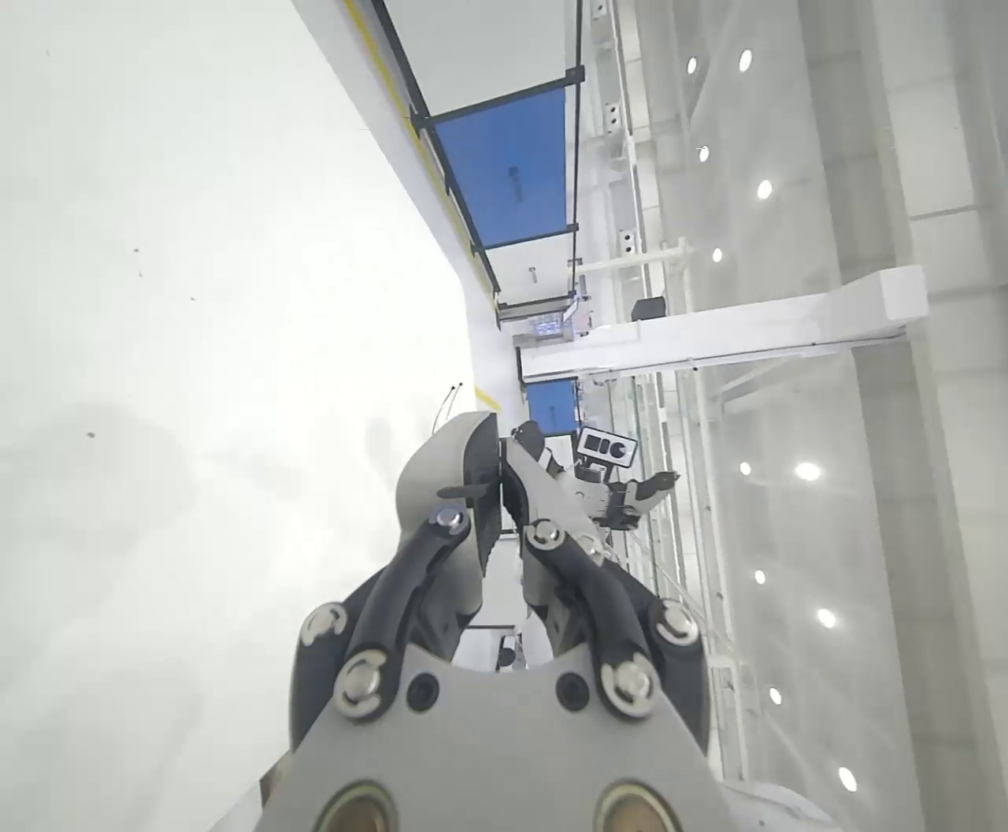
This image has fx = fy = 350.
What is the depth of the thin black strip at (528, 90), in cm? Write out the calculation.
True size ≈ 62.7 cm
Endpoints: (436, 123), (584, 71)
Size in the image = √((584 - 436)² + (123 - 71)²) = 157 px
Distance = focal length × true size / size in the image = 350 × 62.7 / 157 = 139.8 cm
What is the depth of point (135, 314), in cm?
16.2
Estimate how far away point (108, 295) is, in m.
0.152
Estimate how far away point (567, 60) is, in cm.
134.7
